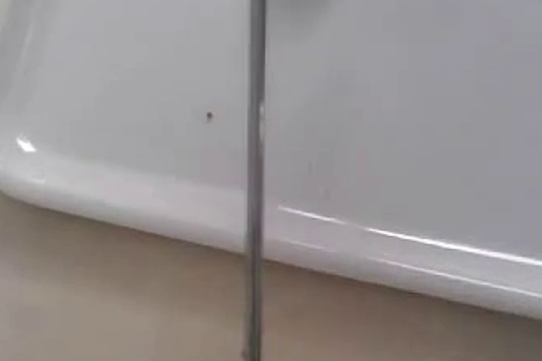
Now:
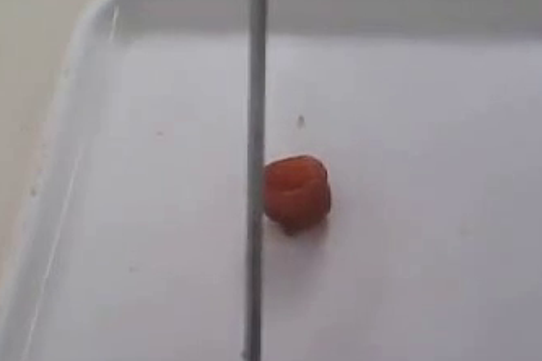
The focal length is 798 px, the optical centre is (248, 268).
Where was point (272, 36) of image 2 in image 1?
out of view
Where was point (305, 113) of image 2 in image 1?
out of view
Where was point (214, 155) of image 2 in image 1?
out of view
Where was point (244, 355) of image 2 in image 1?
[246, 76]
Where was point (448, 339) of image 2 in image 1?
[448, 73]
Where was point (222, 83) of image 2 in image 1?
out of view
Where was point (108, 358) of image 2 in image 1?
[108, 69]
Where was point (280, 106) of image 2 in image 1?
out of view
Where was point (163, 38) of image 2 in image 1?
out of view
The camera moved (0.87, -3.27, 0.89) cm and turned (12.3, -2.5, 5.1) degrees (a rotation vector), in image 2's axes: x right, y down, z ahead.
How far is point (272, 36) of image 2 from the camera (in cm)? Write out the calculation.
In image 1: out of view, so can't triangulate
Estimated depth ≈ 29.0 cm
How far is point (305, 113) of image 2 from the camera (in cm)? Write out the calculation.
In image 1: out of view, so can't triangulate
Estimated depth ≈ 27.6 cm
